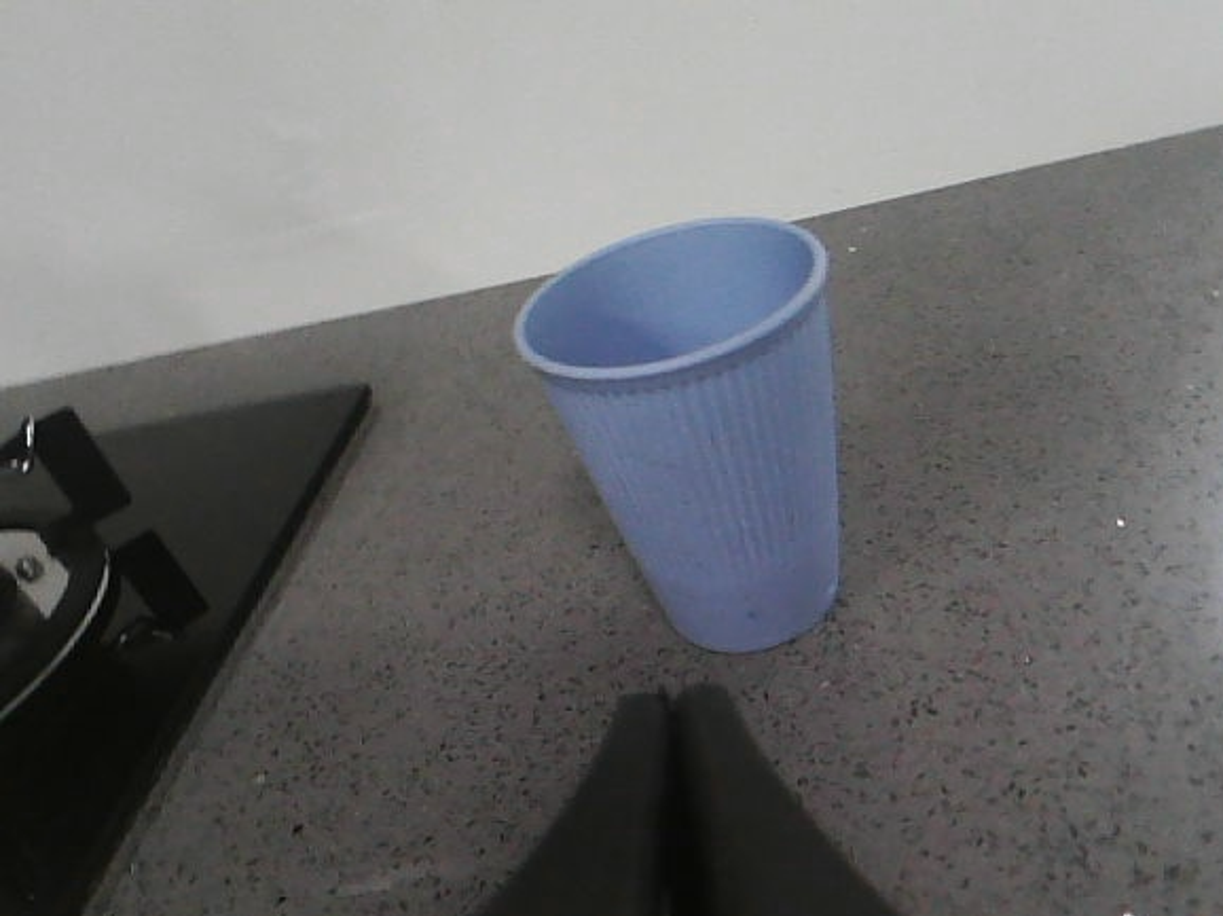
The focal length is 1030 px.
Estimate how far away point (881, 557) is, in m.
0.325
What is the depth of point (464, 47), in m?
0.510
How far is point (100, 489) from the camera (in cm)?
43.6
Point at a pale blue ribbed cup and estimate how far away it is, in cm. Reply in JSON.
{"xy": [741, 519], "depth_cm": 26.6}
